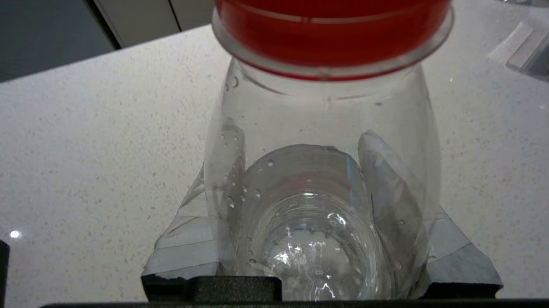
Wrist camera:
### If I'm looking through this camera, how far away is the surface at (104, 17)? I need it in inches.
57.5

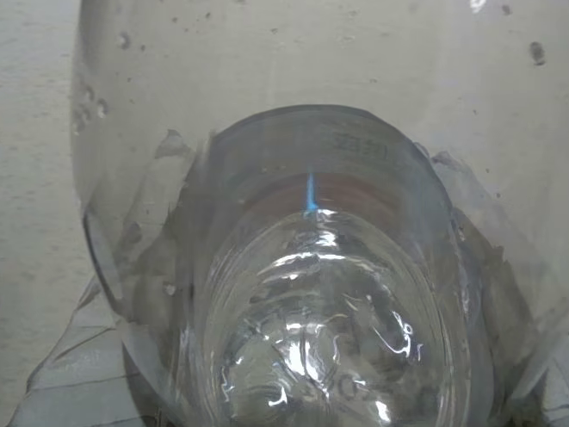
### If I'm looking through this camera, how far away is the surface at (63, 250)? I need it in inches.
11.3

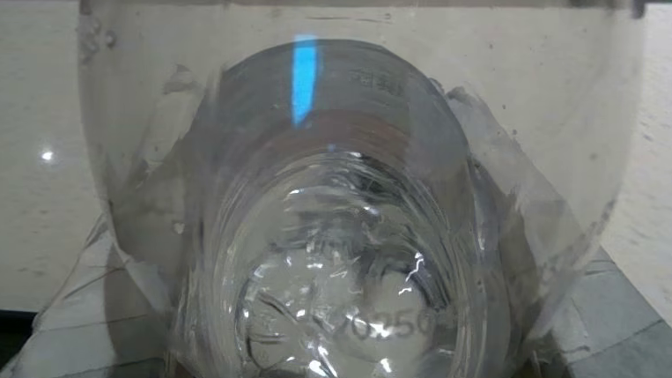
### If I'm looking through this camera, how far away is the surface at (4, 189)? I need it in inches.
13.5

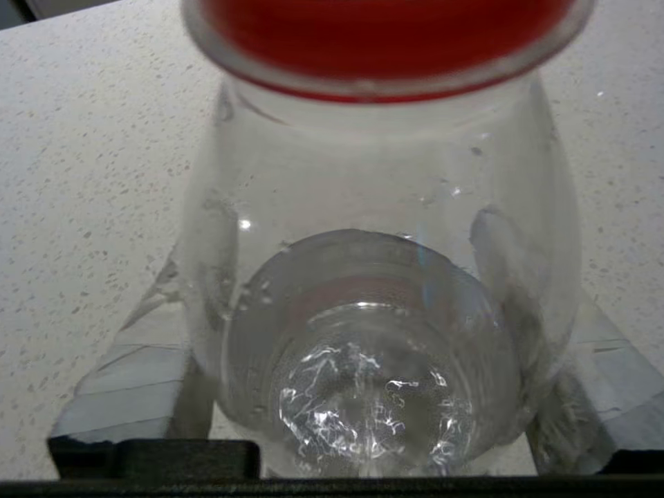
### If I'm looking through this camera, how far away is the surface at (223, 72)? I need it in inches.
12.2

